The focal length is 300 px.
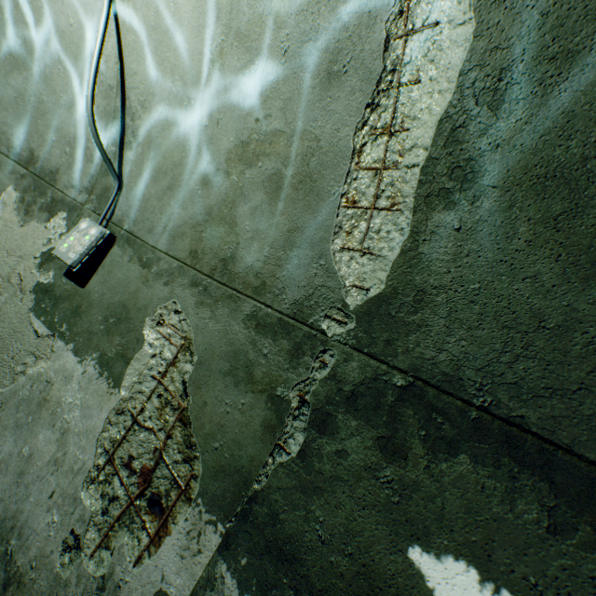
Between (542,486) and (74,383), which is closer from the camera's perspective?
(542,486)

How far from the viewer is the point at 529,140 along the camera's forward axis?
0.91 meters

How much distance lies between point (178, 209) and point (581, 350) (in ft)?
7.61

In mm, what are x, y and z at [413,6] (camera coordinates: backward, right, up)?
(-1076, 415, 1054)

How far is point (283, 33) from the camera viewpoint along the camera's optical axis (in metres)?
1.48

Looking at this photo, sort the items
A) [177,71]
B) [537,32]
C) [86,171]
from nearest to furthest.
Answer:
[537,32], [177,71], [86,171]

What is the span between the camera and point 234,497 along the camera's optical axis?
1251 millimetres

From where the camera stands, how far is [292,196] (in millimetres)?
1588

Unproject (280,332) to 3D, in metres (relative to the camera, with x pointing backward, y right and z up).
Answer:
(-1.48, -0.09, -0.17)

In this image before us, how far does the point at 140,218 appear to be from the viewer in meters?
2.41

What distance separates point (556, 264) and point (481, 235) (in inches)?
8.7

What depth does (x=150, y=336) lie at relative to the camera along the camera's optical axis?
6.51ft

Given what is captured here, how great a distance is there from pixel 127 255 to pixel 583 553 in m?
2.81

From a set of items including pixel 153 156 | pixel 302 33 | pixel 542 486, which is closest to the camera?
pixel 542 486

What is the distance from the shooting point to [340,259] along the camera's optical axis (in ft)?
4.50

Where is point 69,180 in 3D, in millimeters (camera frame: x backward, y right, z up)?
(-2717, -2084, 1074)

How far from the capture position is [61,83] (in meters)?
2.58

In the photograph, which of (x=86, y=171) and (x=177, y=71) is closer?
(x=177, y=71)

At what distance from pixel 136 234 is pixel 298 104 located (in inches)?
64.6

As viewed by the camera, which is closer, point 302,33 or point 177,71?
point 302,33

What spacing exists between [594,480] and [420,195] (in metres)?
0.97

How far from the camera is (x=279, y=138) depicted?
1.63m

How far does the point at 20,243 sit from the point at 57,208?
1.48ft
